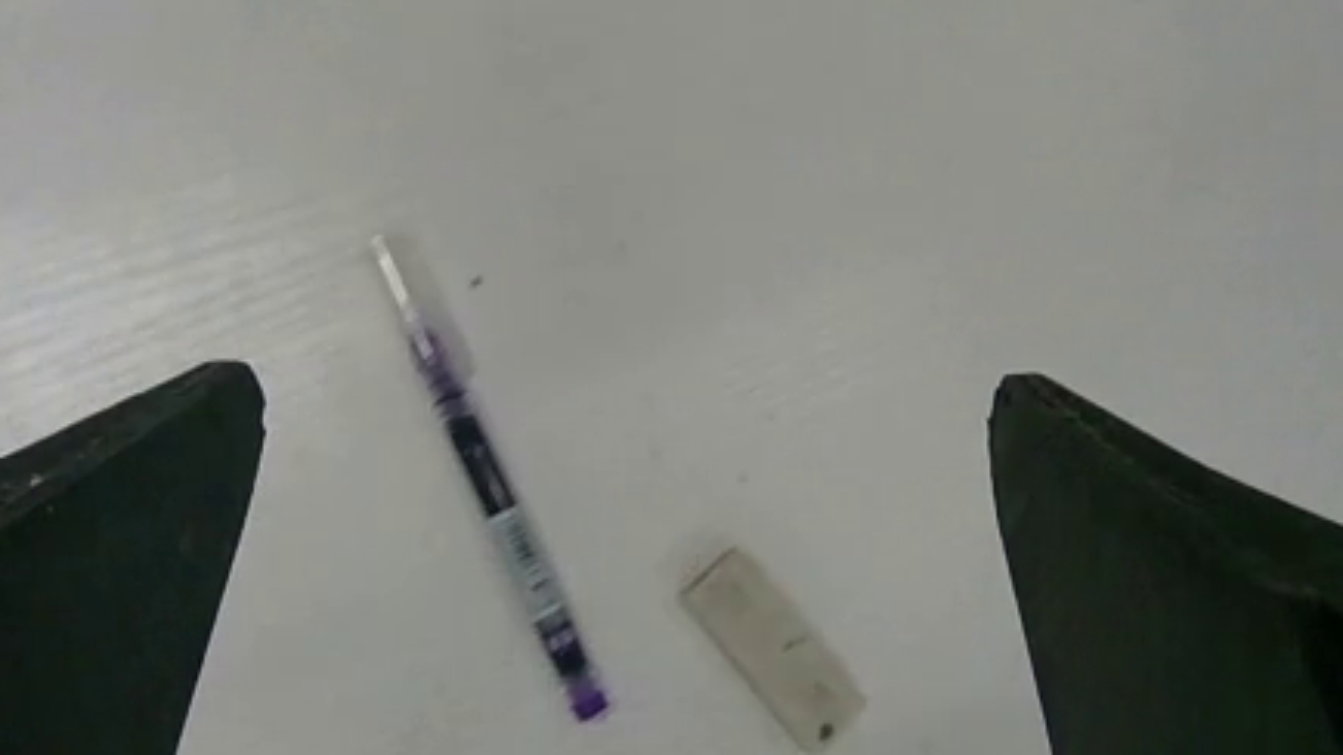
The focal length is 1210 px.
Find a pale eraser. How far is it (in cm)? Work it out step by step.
Location: (803, 682)
Endpoints: (707, 566), (840, 729)
Size in the image = √((840 - 707)² + (729 - 566)²) = 210 px
Physical size ≈ 5.5 cm
Distance = focal length · physical size / size in the image = 1210 · 5.5 / 210 = 31.7 cm
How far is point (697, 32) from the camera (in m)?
0.375
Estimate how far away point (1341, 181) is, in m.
0.403
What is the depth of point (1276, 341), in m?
0.383
